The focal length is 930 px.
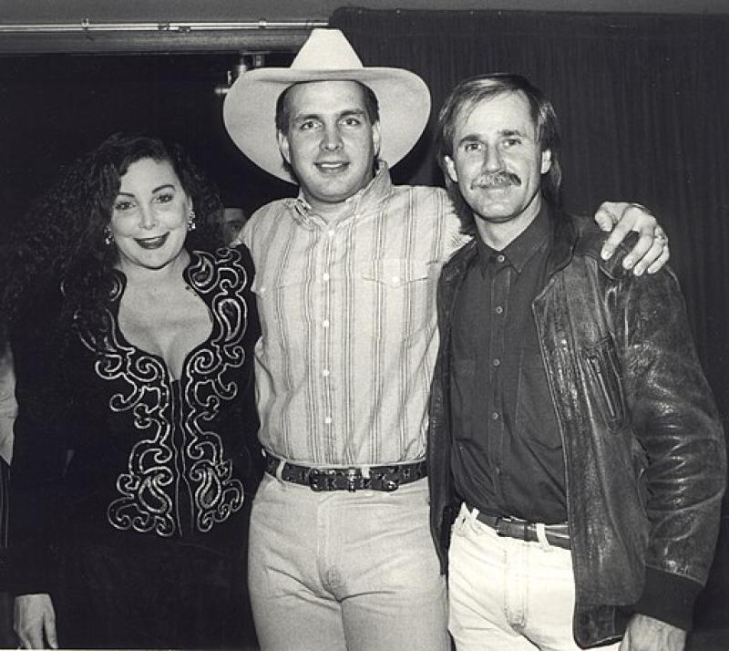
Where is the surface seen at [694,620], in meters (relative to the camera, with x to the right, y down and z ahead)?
(0.72, 0.64, 2.01)

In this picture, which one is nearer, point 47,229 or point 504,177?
point 504,177

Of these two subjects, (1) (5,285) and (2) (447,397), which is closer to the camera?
(2) (447,397)

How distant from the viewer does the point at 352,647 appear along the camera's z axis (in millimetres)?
1973

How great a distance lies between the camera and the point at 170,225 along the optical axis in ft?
6.91

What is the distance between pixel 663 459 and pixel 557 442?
183mm

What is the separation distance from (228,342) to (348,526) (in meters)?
0.50

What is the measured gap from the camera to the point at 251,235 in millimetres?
2133

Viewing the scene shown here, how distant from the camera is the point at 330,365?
196cm

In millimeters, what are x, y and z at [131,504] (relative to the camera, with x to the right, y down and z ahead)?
(-536, 412, 2135)

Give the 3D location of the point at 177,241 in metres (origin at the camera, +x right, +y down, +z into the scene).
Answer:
(-0.43, -0.19, 2.11)

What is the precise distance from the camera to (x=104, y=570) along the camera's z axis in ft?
7.17

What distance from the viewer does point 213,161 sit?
2.19 m

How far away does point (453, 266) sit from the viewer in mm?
1875

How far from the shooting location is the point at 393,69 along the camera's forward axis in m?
2.04

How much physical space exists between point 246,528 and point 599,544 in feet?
2.80

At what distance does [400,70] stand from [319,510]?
0.97 meters

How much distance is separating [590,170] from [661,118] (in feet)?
0.66

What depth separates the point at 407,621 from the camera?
1920mm

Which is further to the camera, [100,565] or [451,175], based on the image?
[100,565]

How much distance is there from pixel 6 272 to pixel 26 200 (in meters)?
0.17
